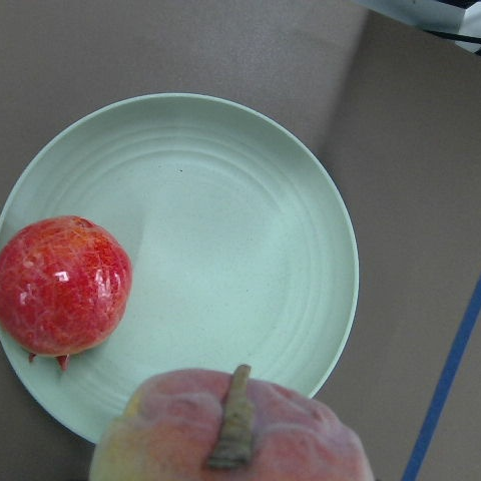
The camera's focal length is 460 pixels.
The estimated width of the bumpy red-orange fruit at pixel 60,280 is 7.5 cm.
From the lens, the plate at pixel 227,217 is about 31.5 cm away.
